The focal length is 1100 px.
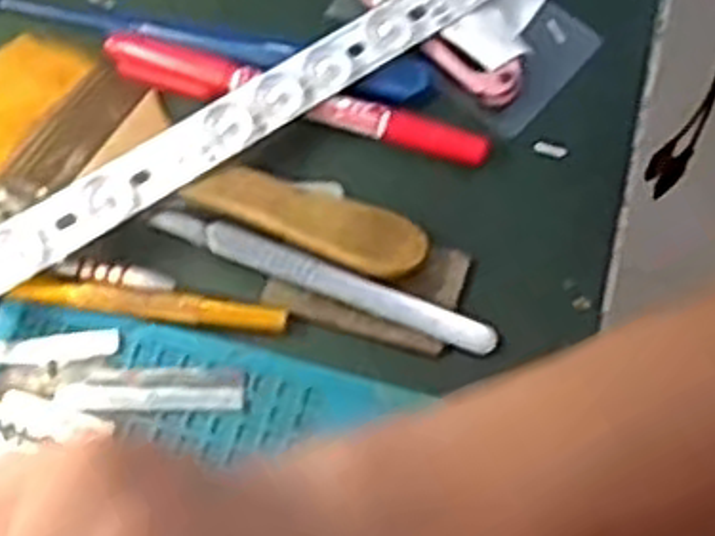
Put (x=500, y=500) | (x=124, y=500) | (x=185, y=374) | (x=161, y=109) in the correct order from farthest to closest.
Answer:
(x=161, y=109), (x=185, y=374), (x=500, y=500), (x=124, y=500)

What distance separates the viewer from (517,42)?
384 mm

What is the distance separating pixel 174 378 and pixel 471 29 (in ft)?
0.52

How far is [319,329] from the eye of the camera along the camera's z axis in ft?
1.15

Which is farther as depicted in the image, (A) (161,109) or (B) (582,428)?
(A) (161,109)

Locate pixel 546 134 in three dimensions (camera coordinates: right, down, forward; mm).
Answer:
(65, -46, 376)

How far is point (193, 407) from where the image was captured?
0.34 metres

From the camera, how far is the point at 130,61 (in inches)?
15.30

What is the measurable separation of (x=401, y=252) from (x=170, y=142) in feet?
0.27

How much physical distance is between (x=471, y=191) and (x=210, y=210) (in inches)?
3.45

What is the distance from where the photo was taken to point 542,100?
0.38 m

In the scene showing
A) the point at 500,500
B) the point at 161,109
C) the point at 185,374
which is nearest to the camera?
the point at 500,500

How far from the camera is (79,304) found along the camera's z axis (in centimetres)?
34.8

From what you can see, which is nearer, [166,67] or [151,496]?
[151,496]

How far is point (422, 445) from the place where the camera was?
0.25m

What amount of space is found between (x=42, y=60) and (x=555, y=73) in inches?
7.05

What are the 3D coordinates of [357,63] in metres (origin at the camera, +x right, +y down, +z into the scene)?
(0.000, -0.070, 0.376)

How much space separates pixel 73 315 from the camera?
1.154 ft

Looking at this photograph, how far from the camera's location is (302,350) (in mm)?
347

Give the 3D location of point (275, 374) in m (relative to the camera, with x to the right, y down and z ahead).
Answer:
(-0.026, 0.033, 0.344)

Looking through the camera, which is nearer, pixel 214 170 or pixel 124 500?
pixel 124 500

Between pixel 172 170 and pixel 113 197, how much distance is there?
0.02 metres

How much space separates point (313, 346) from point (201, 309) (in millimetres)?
37
